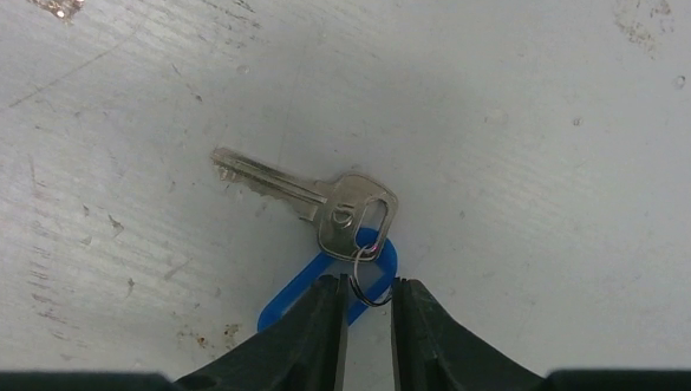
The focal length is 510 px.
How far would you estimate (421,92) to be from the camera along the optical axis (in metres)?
0.145

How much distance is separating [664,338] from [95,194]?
0.197 m

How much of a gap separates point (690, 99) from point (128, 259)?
0.589 ft

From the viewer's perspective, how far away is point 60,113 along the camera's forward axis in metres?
0.130

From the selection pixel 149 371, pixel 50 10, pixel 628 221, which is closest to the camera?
pixel 50 10

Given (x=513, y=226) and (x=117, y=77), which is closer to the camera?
(x=117, y=77)

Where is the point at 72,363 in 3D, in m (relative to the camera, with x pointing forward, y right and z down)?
(0.143, -0.075, 0.046)

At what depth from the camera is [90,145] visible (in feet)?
0.434

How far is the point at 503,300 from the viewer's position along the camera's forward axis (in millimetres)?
165

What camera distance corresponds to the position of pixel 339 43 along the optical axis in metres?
0.138

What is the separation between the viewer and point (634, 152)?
162mm

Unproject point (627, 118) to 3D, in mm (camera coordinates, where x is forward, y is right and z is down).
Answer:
(159, 90, -25)

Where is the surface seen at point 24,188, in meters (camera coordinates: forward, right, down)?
(0.132, -0.079, -0.002)

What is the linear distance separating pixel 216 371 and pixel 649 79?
154 mm

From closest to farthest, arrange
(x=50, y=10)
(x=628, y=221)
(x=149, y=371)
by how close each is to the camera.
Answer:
(x=50, y=10) < (x=149, y=371) < (x=628, y=221)

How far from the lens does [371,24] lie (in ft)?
0.455

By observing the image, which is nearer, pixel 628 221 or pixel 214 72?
pixel 214 72

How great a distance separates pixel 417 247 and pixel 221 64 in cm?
7.5

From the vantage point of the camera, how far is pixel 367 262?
0.496ft

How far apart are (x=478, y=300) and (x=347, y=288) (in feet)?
0.147

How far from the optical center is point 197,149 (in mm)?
137

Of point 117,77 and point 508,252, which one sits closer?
point 117,77

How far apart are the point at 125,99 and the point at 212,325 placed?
0.065 metres
